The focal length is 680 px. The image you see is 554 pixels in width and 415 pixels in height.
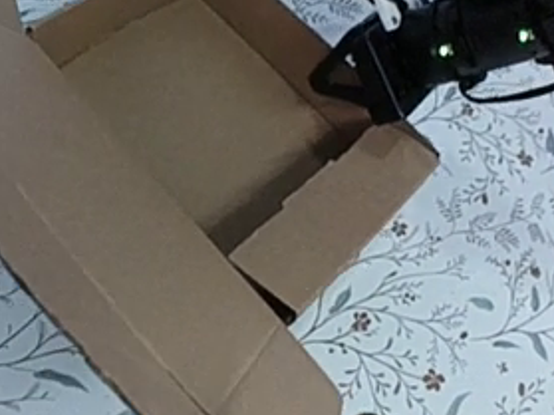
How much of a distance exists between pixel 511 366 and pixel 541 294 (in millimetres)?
78

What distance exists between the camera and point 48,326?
0.409 metres

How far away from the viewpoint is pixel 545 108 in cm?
67.7

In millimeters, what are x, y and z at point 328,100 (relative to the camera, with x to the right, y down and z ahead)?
(43, -86, 547)

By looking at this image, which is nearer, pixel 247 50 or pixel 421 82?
pixel 421 82

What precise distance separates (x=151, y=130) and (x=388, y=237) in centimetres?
20.2

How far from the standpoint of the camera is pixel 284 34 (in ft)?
1.765

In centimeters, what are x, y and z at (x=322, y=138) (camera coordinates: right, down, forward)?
(3.7, -5.5, 54.7)

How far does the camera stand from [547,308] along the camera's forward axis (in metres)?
0.564

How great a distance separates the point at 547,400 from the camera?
0.526m

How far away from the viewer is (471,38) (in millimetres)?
414

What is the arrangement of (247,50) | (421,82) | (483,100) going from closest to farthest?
(421,82), (247,50), (483,100)

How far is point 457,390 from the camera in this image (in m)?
0.499

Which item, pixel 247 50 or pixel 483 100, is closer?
pixel 247 50

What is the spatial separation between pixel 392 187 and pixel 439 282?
10.1 centimetres

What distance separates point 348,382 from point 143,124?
240 mm

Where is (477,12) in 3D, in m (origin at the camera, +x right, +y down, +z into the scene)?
(0.130, -0.117, 0.404)

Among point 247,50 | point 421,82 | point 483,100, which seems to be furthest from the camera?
point 483,100

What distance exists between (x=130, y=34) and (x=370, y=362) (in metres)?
0.316

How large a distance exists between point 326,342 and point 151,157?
182mm

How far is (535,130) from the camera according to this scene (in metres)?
0.657

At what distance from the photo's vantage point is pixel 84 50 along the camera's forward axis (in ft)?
1.643
